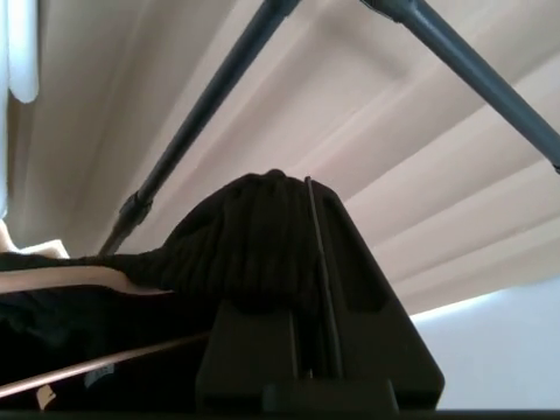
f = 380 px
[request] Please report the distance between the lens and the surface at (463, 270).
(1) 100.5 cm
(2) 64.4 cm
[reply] 1
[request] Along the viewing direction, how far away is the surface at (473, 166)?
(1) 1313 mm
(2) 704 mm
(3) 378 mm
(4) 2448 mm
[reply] 2
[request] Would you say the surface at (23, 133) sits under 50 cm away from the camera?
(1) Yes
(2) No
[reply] 2
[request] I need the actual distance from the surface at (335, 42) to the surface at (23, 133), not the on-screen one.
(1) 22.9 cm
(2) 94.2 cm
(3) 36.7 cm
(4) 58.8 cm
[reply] 4
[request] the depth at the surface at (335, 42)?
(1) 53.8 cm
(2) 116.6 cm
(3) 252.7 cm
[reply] 1
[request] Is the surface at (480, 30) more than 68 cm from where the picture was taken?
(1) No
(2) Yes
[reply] 1
